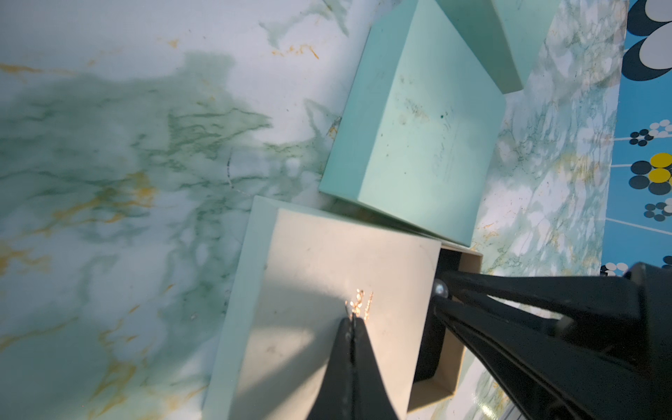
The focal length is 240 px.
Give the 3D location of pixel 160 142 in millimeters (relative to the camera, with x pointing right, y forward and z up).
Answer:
(-66, 85, 20)

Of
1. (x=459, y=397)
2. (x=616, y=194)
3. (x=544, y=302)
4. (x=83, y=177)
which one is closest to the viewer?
(x=83, y=177)

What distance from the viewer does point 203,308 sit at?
97mm

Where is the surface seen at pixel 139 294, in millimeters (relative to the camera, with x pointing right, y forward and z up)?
(-75, 86, -32)

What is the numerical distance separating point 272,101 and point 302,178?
35 millimetres

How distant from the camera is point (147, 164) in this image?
3.31 inches

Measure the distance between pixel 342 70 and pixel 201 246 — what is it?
10.3 cm

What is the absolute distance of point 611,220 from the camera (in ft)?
1.738

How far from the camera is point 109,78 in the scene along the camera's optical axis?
77 mm

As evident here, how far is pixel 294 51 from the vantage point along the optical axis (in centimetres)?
10.8

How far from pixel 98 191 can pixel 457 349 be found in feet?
0.657

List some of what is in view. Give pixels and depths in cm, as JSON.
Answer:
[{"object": "mint-green box", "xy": [418, 145], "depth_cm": 10.9}, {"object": "pearl", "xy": [440, 289], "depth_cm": 13.8}]

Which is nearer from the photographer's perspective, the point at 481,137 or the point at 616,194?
the point at 481,137

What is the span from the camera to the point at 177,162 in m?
0.089

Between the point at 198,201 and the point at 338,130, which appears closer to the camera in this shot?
the point at 198,201

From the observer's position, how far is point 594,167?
1.381 ft

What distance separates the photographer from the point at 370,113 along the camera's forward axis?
0.103 m
